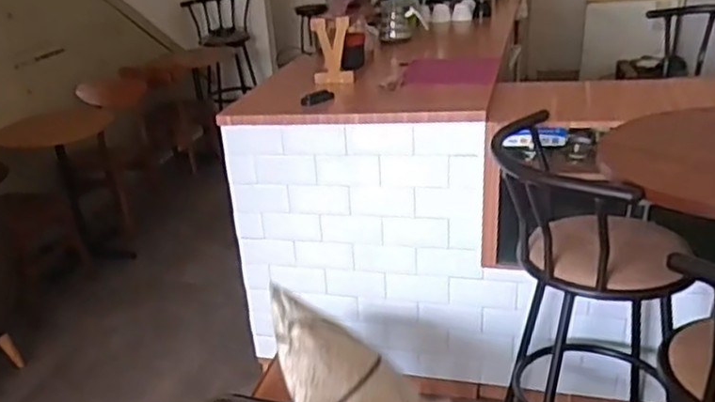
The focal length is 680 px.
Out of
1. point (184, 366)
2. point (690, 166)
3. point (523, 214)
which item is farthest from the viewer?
point (184, 366)

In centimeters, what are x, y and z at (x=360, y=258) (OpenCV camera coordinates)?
(0.1, 18.4, 216.1)

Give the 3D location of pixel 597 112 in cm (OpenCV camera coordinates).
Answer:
(63.2, -23.2, 197.5)

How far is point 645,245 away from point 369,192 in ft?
2.600

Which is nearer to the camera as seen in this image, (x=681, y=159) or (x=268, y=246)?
(x=681, y=159)

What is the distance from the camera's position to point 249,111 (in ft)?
6.935

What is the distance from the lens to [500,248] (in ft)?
6.736

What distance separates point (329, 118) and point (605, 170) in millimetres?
789

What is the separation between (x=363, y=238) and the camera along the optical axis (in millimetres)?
2129

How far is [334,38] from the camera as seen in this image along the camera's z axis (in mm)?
2200

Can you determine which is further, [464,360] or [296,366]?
[464,360]

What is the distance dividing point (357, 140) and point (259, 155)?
0.307 meters

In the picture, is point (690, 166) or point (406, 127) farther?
point (406, 127)

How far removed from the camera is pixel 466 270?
2.097m

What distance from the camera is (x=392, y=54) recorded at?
9.213 ft

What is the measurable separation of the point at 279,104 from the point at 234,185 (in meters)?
0.291

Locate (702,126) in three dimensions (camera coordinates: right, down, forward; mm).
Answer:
(752, -159, 1656)

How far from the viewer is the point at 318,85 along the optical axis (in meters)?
2.247

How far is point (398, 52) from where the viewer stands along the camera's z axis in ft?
9.242

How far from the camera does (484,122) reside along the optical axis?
1.900 metres

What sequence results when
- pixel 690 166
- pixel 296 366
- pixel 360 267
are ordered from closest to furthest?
1. pixel 296 366
2. pixel 690 166
3. pixel 360 267

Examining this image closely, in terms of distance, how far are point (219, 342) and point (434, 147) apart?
1146 mm

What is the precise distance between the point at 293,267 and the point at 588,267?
976mm
